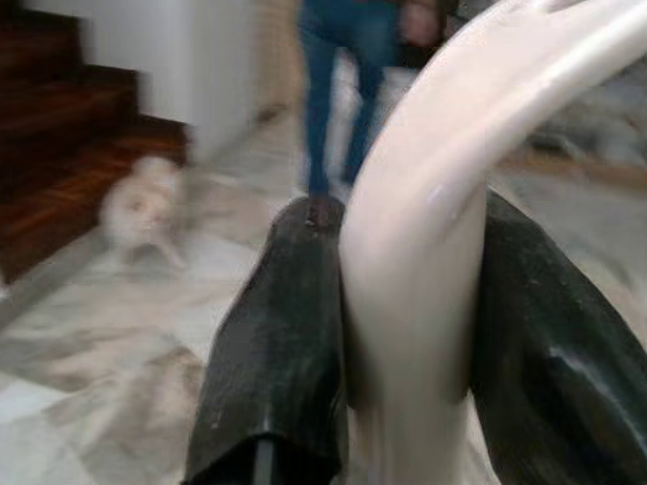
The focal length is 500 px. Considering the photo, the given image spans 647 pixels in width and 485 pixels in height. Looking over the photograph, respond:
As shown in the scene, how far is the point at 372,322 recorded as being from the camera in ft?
0.222

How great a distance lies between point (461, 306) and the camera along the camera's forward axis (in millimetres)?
67

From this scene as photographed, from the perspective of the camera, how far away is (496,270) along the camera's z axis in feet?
0.214

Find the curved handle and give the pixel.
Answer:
[451,212]

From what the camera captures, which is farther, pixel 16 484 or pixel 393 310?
pixel 16 484

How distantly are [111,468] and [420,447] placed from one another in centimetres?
100.8

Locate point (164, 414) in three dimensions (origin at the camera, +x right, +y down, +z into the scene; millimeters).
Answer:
(-317, 343, 1023)

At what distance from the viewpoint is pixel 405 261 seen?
0.061m

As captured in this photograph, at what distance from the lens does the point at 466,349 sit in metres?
0.070

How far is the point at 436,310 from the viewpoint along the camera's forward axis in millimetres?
65

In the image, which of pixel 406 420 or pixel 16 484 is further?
pixel 16 484

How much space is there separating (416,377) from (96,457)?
1.039m

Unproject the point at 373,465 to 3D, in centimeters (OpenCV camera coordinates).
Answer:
(0.8, 3.5, 7.9)

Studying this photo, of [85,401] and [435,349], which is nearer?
[435,349]

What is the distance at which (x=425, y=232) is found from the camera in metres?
0.060

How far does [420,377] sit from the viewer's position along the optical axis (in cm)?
7.1

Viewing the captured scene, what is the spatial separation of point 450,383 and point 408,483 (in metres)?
0.023

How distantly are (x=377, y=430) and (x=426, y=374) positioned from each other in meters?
0.012
